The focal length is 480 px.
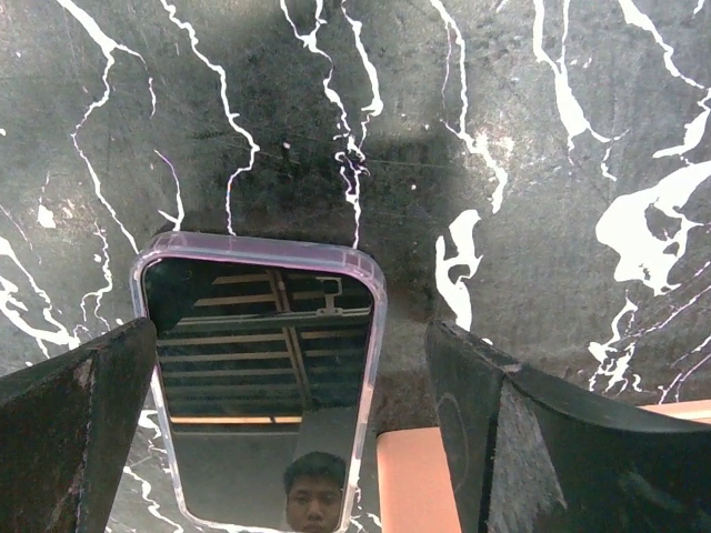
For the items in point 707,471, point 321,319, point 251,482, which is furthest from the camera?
point 251,482

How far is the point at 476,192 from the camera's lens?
0.443 feet

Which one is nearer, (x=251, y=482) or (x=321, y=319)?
(x=321, y=319)

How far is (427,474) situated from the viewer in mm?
183

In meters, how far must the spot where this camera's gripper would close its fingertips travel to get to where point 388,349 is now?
0.039

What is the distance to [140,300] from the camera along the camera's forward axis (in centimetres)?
14.4

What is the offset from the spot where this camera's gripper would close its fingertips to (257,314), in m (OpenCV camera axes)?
(-0.010, -0.004, 0.000)

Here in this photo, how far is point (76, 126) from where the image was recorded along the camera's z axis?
120 millimetres

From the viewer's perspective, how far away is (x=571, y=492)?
0.069 meters

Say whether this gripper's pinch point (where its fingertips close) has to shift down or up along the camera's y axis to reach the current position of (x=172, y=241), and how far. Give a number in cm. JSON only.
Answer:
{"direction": "up", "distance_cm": 2.6}

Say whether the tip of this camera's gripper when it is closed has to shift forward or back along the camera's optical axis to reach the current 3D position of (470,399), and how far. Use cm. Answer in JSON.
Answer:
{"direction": "back", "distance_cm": 3.7}

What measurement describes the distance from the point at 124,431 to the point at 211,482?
8.8 cm

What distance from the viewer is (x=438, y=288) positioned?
0.502 ft

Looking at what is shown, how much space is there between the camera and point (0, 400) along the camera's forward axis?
0.076 meters

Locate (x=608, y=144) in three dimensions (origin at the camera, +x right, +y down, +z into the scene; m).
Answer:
(0.064, -0.031, 0.129)

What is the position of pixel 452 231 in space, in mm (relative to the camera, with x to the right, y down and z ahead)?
(28, -10, 142)

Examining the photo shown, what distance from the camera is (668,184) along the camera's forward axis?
136 mm

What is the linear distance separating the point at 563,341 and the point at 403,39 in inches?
4.38

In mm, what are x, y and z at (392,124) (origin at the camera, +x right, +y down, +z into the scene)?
(9, -36, 123)

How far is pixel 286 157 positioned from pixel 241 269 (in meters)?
0.035

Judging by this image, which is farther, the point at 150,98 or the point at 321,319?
the point at 321,319

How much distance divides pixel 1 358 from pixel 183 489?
0.295ft

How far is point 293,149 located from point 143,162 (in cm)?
4.1

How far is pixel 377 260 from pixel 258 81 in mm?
61

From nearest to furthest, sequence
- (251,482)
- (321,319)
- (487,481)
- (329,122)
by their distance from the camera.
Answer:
(487,481) → (329,122) → (321,319) → (251,482)

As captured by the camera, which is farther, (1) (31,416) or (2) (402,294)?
(2) (402,294)

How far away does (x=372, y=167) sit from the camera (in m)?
0.130
